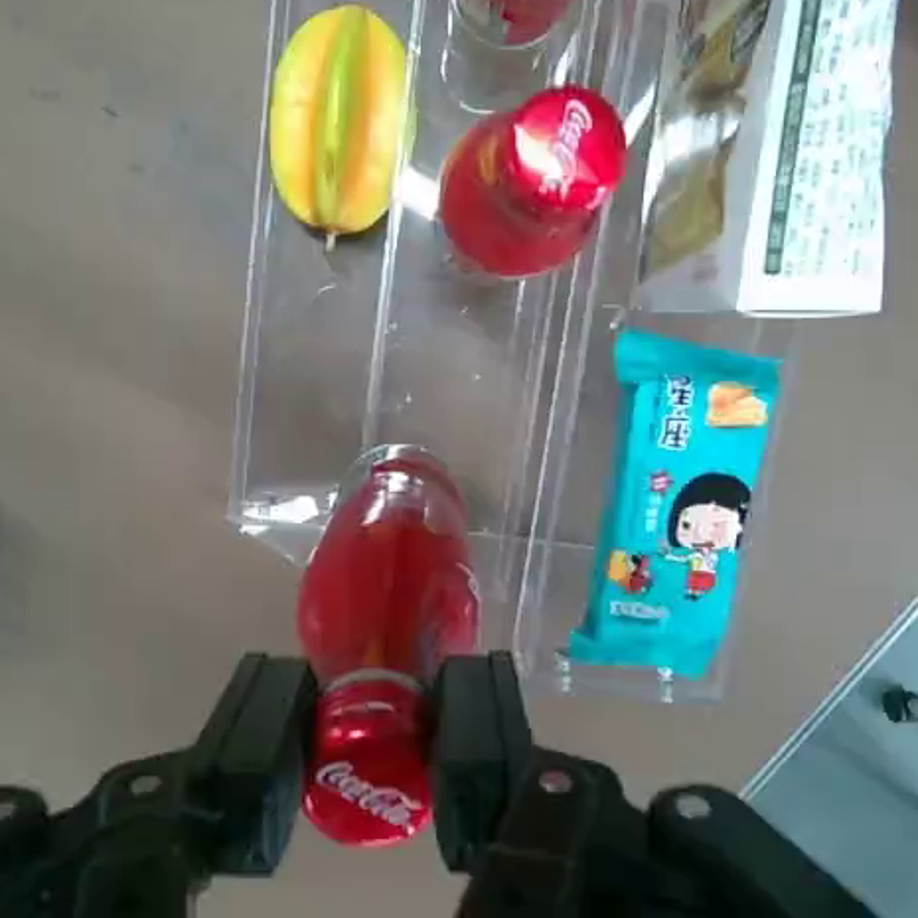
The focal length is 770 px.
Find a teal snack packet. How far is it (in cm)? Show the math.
Location: (699, 409)
Opposite edges: (649, 669), (700, 347)
Apparent span = √((700 - 649)² + (669 - 347)²) = 326 px
Real span ≈ 11.7 cm
Depth = focal length × real span / apparent span = 770 × 11.7 / 326 = 27.6 cm
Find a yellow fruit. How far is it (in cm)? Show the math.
Location: (338, 109)
Opposite edges: (269, 124), (403, 124)
Apparent span = 403 - 269 = 134 px
Real span ≈ 6.6 cm
Depth = focal length × real span / apparent span = 770 × 6.6 / 134 = 37.9 cm
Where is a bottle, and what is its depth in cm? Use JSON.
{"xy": [374, 739], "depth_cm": 12.4}
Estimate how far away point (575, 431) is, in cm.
44.6
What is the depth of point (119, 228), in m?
0.421
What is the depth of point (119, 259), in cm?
42.4
